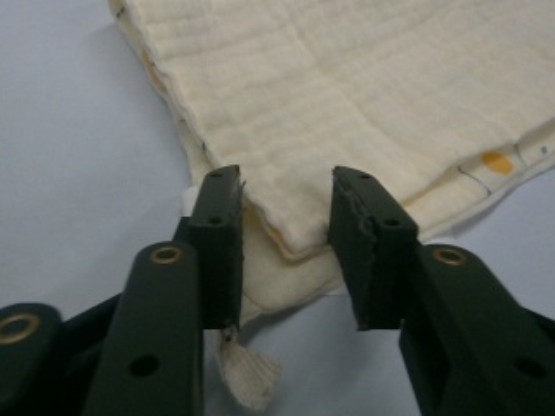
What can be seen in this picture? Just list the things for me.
Cream fabric, black gripper fingers, pale surface

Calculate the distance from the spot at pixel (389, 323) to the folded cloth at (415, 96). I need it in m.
roughly 0.10 metres

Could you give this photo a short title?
Robot Gripper Over Folded Cloth

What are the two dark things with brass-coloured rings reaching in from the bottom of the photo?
They are the black fingers of a gripper.

